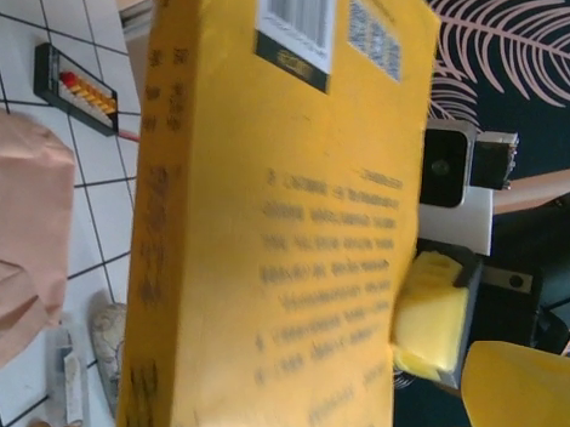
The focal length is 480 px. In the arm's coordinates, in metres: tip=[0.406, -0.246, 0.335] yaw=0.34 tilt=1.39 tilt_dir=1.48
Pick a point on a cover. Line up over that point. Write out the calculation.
Cover: at (315, 258)
Where the gripper would land: (223, 363)
Error right in the picture ≈ 0.022 m
Error up in the picture ≈ 0.030 m
Picture right, in the arm's axes = (cos(yaw), sin(yaw)) = (cos(0.34), sin(0.34)) = (0.943, 0.333)
Picture up, in the arm's axes = (-sin(yaw), cos(yaw)) = (-0.333, 0.943)
Move = error right · picture right + error up · picture up = 0.022 · (0.943, 0.333) + 0.030 · (-0.333, 0.943) = (0.011, 0.036) m
Goal = tip + move = (0.406, -0.246) + (0.011, 0.036) = (0.417, -0.210) m
Distance to move = √(0.011² + 0.036²) = 0.038 m
Already lined up (within 0.02 m)? 0.038 ≥ 0.02, so no
